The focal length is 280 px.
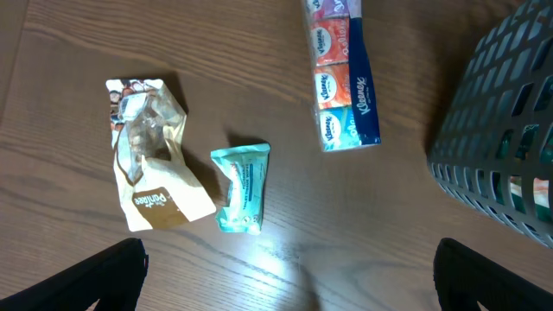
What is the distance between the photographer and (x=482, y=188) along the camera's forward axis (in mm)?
235

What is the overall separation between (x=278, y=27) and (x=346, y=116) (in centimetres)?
17.5

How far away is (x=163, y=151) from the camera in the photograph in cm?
39.8

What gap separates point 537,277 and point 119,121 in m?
0.637

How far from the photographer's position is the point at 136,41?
42.7 cm

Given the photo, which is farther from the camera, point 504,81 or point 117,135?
point 117,135

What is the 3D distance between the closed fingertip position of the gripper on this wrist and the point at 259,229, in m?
0.322

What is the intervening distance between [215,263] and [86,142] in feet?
0.904

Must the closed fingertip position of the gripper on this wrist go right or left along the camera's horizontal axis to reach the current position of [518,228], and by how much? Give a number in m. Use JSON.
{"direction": "right", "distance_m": 0.185}

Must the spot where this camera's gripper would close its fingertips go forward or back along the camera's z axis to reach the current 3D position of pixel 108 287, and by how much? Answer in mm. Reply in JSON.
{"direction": "back", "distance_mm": 18}

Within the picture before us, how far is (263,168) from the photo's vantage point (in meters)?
0.397

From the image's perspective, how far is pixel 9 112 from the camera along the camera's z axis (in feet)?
1.467

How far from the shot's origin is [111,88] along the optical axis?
420mm

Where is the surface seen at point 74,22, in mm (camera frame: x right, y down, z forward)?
(-319, -209, 434)

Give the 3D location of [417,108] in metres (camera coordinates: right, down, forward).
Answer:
(0.198, -0.067, 0.395)

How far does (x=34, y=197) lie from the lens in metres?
0.448

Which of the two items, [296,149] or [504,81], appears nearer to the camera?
[504,81]

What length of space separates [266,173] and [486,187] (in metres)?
0.265

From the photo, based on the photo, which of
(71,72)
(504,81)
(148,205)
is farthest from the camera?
(71,72)

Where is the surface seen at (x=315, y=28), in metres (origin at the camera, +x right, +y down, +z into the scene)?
(0.047, -0.158, 0.346)

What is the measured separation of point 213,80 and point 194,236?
237mm

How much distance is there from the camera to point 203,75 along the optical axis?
419mm

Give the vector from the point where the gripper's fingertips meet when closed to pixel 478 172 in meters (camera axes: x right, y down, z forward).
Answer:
(0.175, -0.019, 0.147)

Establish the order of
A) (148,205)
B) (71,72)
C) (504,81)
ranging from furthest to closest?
(71,72)
(148,205)
(504,81)

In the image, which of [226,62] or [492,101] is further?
[226,62]

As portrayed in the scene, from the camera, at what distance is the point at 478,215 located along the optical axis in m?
0.392

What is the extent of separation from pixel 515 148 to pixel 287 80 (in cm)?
28.3
